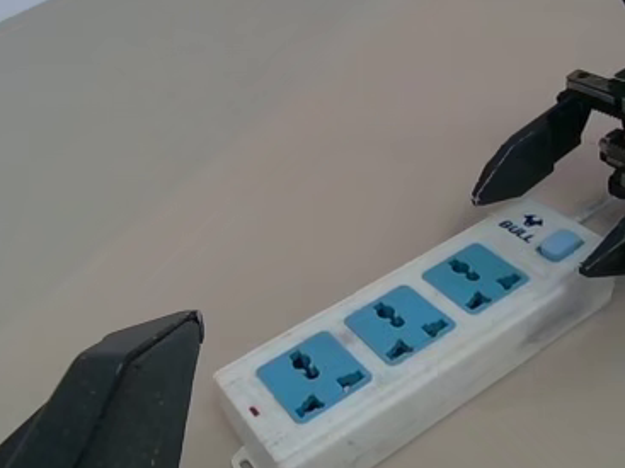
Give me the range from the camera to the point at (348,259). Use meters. approx. 0.362 m
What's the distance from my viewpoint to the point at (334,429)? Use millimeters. approx. 238 mm
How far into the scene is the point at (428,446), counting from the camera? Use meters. approx. 0.262 m
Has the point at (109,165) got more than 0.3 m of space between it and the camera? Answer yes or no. yes
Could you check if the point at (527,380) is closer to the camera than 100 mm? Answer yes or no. no
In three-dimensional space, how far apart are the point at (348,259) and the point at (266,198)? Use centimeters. approx. 8.0 cm
